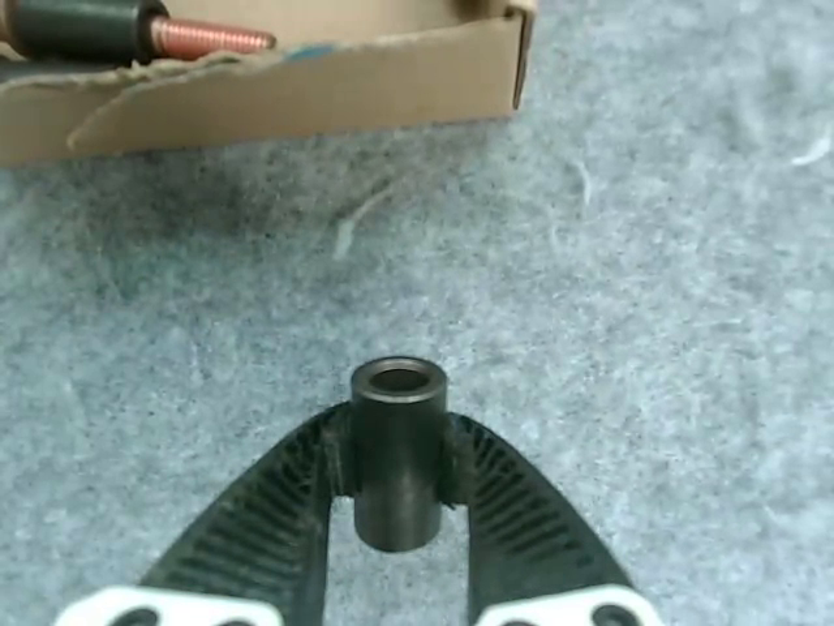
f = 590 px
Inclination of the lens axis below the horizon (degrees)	83
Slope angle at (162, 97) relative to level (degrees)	86
